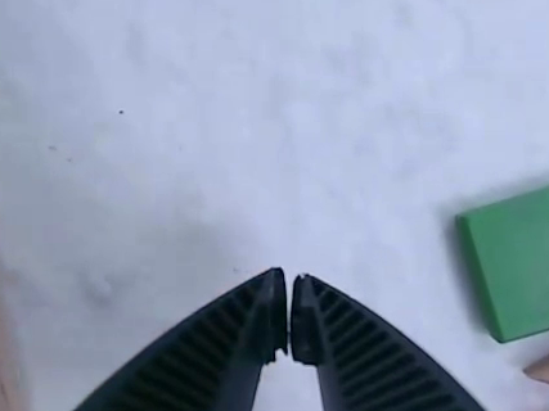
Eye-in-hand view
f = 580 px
Prompt: Of the surface at (468, 407) and the green square at (543, 260), which is a longer way from the camera?
Response: green square at (543, 260)

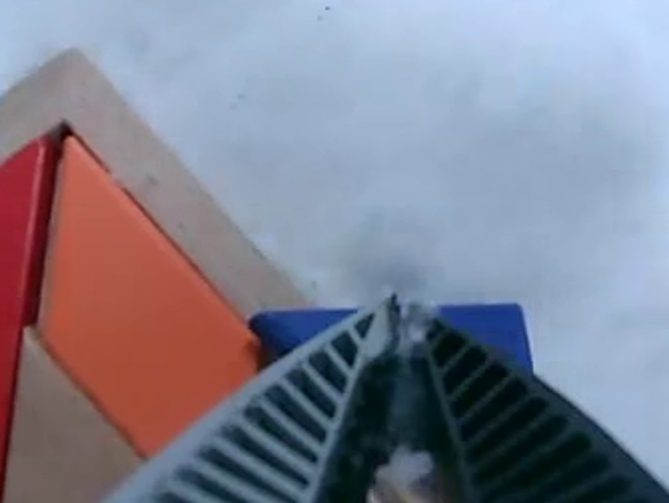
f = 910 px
Prompt: Of the surface at (206, 342) and the surface at (508, 404), which is a longer way from the camera?
Response: surface at (206, 342)

